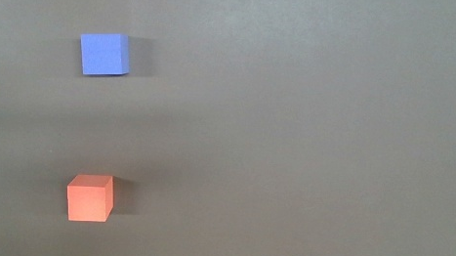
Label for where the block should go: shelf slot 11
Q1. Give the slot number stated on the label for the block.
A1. Slot 11

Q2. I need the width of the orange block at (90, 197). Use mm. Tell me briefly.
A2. From the image, the width of the orange block at (90, 197) is estimated at 78 mm.

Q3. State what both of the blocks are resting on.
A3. A plain grey surface

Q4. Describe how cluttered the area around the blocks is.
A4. Mostly empty and uncluttered

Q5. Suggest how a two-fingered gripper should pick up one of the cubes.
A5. Grip two opposite sides gently

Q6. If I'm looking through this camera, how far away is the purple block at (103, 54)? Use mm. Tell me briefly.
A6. The purple block at (103, 54) appears at a camera distance of 566 mm.

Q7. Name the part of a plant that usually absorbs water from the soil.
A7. The roots

